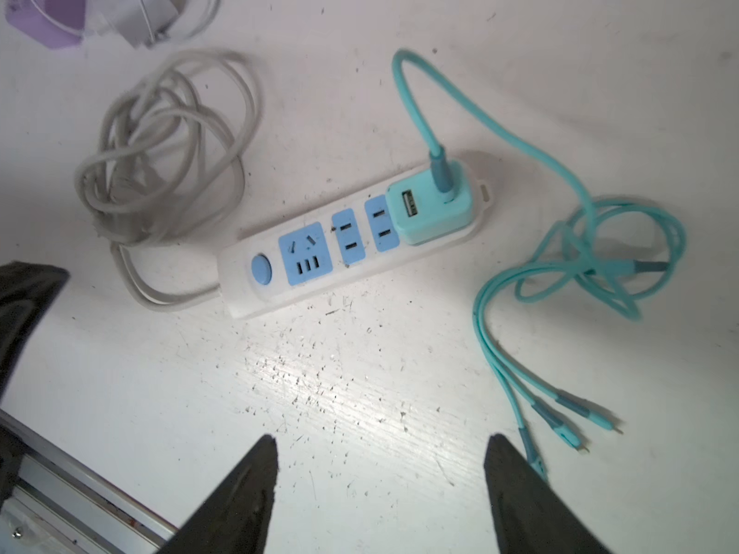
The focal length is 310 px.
point (253, 131) z-depth: 26.3 centimetres.
distance from camera to the teal plug at (432, 211): 14.9 centimetres.
point (621, 447) depth (from camera): 18.7 centimetres.
point (555, 69) depth estimate: 20.2 centimetres.
viewer distance to point (261, 217): 25.9 centimetres.
